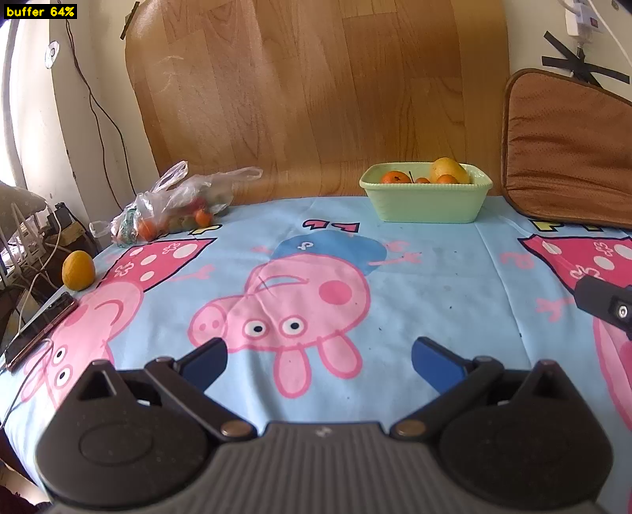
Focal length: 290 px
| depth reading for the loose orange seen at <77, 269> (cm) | 33.6 |
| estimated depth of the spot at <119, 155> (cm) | 59.5 |
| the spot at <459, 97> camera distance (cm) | 38.4 |
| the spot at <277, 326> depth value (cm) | 23.0 |
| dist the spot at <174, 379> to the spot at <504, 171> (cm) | 53.5 |
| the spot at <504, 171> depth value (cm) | 41.6 |
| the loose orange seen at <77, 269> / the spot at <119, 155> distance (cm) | 43.1 |
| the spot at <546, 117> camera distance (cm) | 33.4 |
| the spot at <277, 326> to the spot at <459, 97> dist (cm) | 44.5 |
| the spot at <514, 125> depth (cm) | 36.9 |
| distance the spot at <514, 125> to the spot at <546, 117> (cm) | 6.6 |
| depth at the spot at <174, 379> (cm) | 7.8 |
